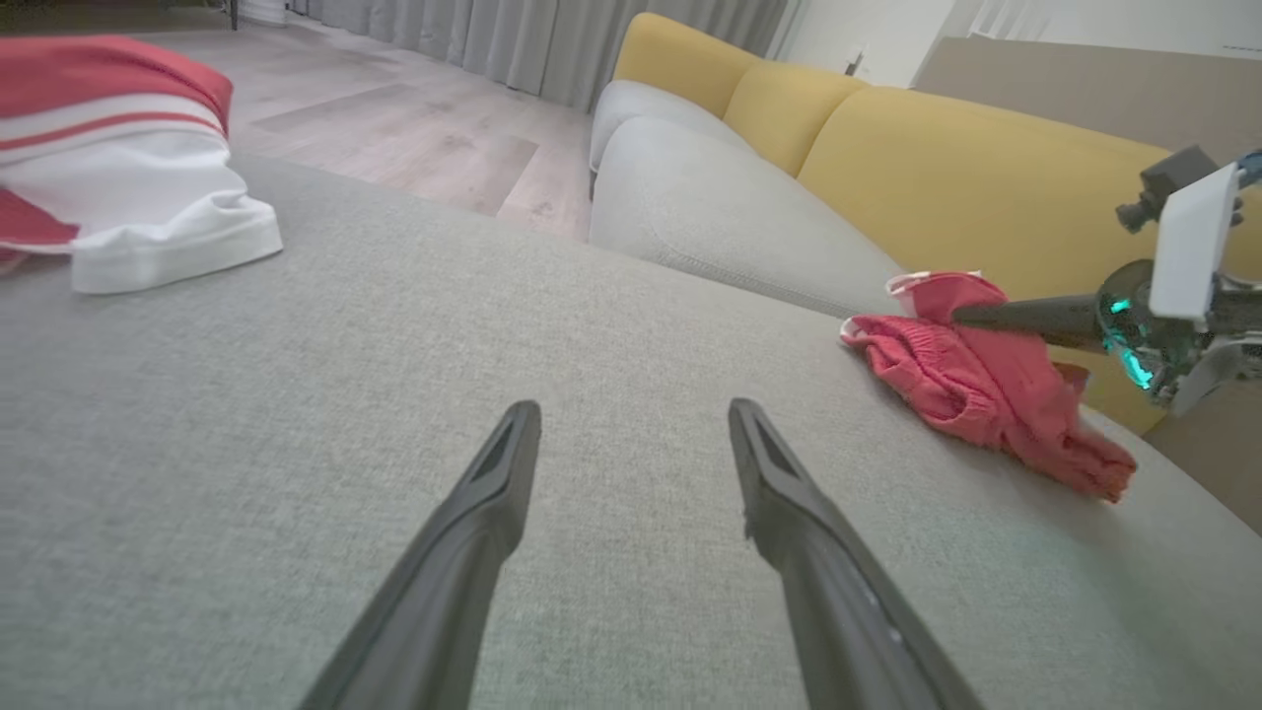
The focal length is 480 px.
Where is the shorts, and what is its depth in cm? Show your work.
Pixel: (986, 394)
Edges: (957, 437), (1045, 344)
Span in pixels = √((1045 − 957)² + (437 − 344)²) = 128 px
Actual span ≈ 7.4 cm
Distance from the camera = focal length × actual span / span in pixels = 480 × 7.4 / 128 = 27.8 cm
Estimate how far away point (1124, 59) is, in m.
0.944
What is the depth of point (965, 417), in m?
0.289
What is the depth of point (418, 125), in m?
1.805
